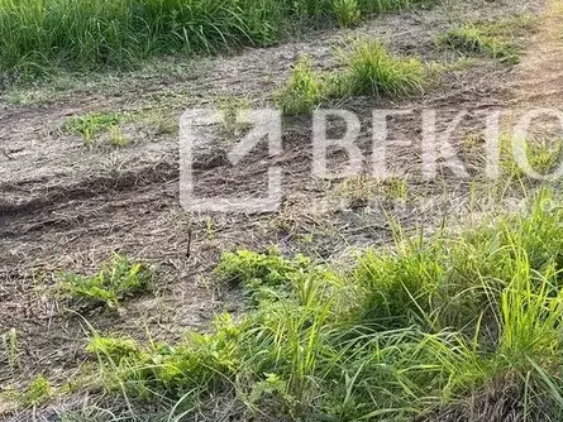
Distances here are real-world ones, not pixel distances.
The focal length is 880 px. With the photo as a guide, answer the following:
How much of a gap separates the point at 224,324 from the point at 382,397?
60 cm

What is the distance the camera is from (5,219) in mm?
3991

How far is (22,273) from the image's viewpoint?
3.49 meters

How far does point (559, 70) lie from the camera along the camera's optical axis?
5.46 m

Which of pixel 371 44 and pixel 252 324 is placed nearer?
pixel 252 324

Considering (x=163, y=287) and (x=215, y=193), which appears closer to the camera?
(x=163, y=287)

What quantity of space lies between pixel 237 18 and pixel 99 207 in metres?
2.84

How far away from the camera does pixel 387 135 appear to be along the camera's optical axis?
4628 mm

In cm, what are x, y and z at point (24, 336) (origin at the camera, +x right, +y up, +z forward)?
(-82, -40, 305)

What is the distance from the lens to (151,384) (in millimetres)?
2619

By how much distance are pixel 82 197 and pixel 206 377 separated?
5.93 feet

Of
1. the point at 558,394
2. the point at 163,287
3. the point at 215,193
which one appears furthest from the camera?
the point at 215,193

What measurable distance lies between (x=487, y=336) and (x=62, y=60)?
4330 mm

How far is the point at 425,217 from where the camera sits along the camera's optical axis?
3502mm

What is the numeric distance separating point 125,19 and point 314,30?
4.66ft

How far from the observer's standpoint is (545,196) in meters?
2.94

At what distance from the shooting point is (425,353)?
2430 millimetres

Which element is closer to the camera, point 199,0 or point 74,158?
point 74,158

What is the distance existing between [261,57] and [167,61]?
634 millimetres

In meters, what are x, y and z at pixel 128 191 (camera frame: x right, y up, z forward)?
(-0.69, 0.09, 4.19)

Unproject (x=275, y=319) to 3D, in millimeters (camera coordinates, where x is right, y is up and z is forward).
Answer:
(-14, -319, 2672)

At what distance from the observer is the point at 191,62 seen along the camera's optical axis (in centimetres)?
615

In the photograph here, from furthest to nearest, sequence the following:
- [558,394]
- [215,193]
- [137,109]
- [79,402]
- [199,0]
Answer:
[199,0] > [137,109] > [215,193] > [79,402] > [558,394]
